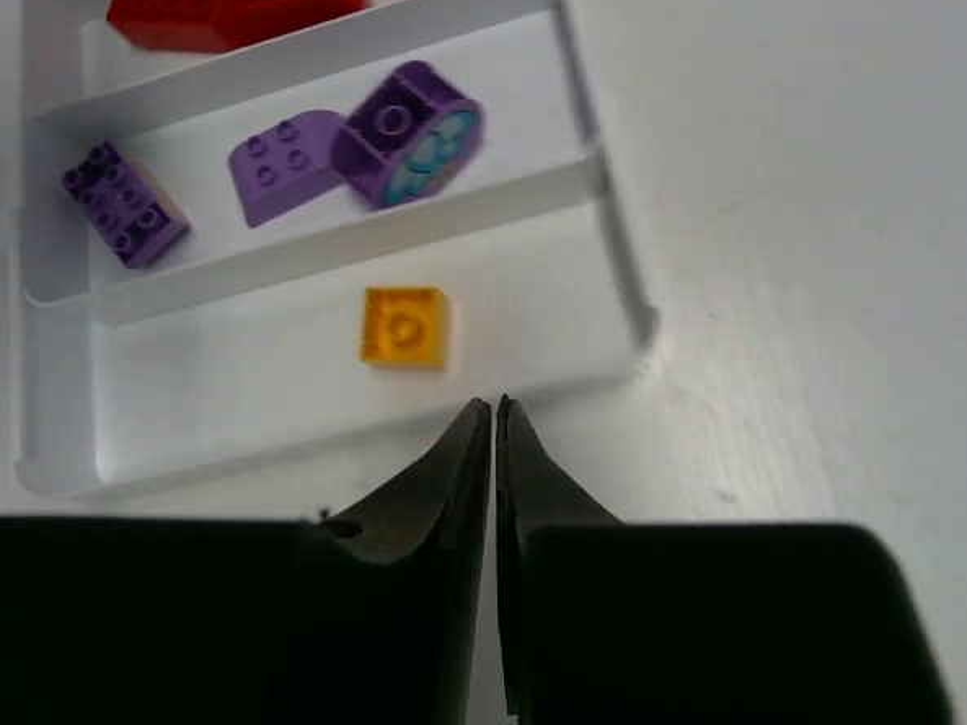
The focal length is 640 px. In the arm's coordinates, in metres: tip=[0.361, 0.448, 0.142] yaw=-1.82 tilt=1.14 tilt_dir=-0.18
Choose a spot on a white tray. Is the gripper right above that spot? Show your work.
White tray: at (212, 359)
Spot straight below the gripper: (548, 454)
Gap right in the picture ≈ -0.159 m
Gap up in the picture ≈ 0.044 m
Picture right, in the arm's axes = (cos(yaw), sin(yaw)) = (cos(-1.82), sin(-1.82)) = (-0.247, -0.969)
Picture up, in the arm's axes = (-sin(yaw), cos(yaw)) = (0.969, -0.247)
Move = gap right × picture right + gap up × picture up = -0.159 × (-0.247, -0.969) + 0.044 × (0.969, -0.247) = (0.082, 0.143) m
New position = tip + move = (0.361, 0.448) + (0.082, 0.143) = (0.443, 0.591) m
Distance to move = √(0.082² + 0.143²) = 0.165 m
Lined up (within 0.02 m)? 0.165 ≥ 0.02, so no
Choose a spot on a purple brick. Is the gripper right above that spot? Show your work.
Purple brick: at (415, 131)
Spot straight below the gripper: (548, 454)
Gap right in the picture ≈ -0.051 m
Gap up in the picture ≈ 0.129 m
Picture right, in the arm's axes = (cos(yaw), sin(yaw)) = (cos(-1.82), sin(-1.82)) = (-0.247, -0.969)
Picture up, in the arm's axes = (-sin(yaw), cos(yaw)) = (0.969, -0.247)
Move = gap right × picture right + gap up × picture up = -0.051 × (-0.247, -0.969) + 0.129 × (0.969, -0.247) = (0.138, 0.018) m
New position = tip + move = (0.361, 0.448) + (0.138, 0.018) = (0.499, 0.466) m
Distance to move = √(0.138² + 0.018²) = 0.139 m
Lined up (within 0.02 m)? 0.139 ≥ 0.02, so no
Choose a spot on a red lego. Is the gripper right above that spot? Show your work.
Red lego: at (172, 8)
Spot straight below the gripper: (548, 454)
Gap right in the picture ≈ -0.188 m
Gap up in the picture ≈ 0.218 m
Picture right, in the arm's axes = (cos(yaw), sin(yaw)) = (cos(-1.82), sin(-1.82)) = (-0.247, -0.969)
Picture up, in the arm's axes = (-sin(yaw), cos(yaw)) = (0.969, -0.247)
Move = gap right × picture right + gap up × picture up = -0.188 × (-0.247, -0.969) + 0.218 × (0.969, -0.247) = (0.258, 0.128) m
New position = tip + move = (0.361, 0.448) + (0.258, 0.128) = (0.619, 0.576) m
Distance to move = √(0.258² + 0.128²) = 0.288 m
Lined up (within 0.02 m)? 0.288 ≥ 0.02, so no
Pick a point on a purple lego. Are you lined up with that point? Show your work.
Purple lego: at (124, 204)
Spot straight below the gripper: (548, 454)
Gap right in the picture ≈ -0.198 m
Gap up in the picture ≈ 0.114 m
Picture right, in the arm's axes = (cos(yaw), sin(yaw)) = (cos(-1.82), sin(-1.82)) = (-0.247, -0.969)
Picture up, in the arm's axes = (-sin(yaw), cos(yaw)) = (0.969, -0.247)
Move = gap right × picture right + gap up × picture up = -0.198 × (-0.247, -0.969) + 0.114 × (0.969, -0.247) = (0.159, 0.164) m
New position = tip + move = (0.361, 0.448) + (0.159, 0.164) = (0.520, 0.612) m
Distance to move = √(0.159² + 0.164²) = 0.228 m
Lined up (within 0.02 m)? 0.228 ≥ 0.02, so no
